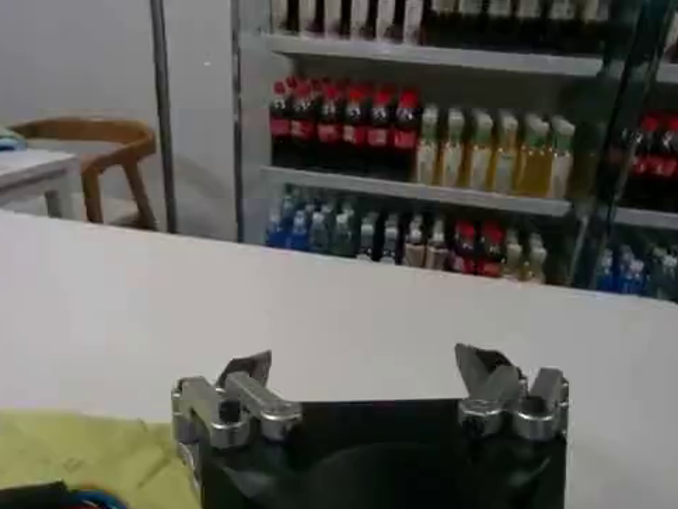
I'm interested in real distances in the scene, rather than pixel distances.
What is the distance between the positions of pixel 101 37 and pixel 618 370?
7.368 feet

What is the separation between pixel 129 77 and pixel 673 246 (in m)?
2.13

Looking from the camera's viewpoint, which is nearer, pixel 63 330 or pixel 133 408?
pixel 133 408

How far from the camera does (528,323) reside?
506 millimetres

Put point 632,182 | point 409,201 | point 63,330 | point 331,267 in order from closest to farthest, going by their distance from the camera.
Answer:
point 63,330 < point 331,267 < point 632,182 < point 409,201

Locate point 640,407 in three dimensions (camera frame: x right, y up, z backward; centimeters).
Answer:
(26.2, -13.2, -38.6)

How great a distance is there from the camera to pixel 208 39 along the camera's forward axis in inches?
73.73

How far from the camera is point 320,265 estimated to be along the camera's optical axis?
2.035ft

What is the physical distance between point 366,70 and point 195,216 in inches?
41.85

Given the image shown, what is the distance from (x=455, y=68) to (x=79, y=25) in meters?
1.59

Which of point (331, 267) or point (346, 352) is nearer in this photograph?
point (346, 352)

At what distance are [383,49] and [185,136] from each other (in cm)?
113.5

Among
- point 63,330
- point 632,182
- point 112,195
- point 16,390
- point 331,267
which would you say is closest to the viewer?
point 16,390

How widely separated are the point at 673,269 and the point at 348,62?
117.4 centimetres

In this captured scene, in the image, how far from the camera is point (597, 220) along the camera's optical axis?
3.788 ft

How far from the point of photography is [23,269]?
1.854ft

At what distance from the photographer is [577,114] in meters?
1.29

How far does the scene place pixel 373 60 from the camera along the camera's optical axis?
5.105ft

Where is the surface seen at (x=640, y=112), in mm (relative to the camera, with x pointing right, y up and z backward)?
(698, 327, -1042)

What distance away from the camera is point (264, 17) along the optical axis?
1.30 m

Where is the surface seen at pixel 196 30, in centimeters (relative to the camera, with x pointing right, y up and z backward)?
(-56.4, 89.0, -187.0)

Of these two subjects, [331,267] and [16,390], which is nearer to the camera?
[16,390]

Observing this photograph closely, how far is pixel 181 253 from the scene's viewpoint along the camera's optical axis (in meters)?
0.63
